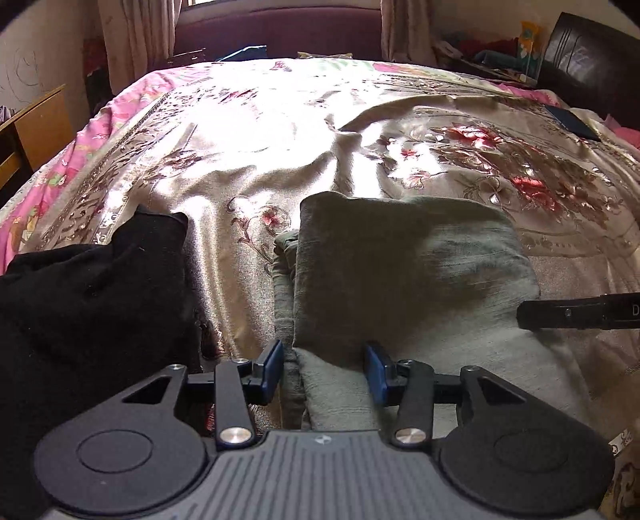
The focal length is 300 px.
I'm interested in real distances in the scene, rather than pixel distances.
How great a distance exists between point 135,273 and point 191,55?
190.3cm

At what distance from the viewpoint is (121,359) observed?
13.7cm

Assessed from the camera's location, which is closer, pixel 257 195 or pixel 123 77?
pixel 257 195

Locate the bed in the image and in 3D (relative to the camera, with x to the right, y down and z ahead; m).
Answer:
[280, 160], at (-0.045, -0.129, 0.306)

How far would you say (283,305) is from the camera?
0.180 metres

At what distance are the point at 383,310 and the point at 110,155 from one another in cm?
49.6

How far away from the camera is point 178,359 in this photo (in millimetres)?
150

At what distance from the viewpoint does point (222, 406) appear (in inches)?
2.86

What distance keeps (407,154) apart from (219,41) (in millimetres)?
1923

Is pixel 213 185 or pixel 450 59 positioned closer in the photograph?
pixel 213 185

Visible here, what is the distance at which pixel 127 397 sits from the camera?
69 millimetres

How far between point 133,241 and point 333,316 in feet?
0.500

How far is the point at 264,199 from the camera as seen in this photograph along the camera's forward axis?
0.260 m

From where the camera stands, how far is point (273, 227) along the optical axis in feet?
0.787

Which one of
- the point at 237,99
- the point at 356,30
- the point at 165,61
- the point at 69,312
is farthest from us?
the point at 356,30

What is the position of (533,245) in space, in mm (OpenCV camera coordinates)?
(217, -35, 250)

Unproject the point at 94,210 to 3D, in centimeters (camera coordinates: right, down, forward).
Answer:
(-26.8, -8.1, 26.9)

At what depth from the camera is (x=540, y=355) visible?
148mm
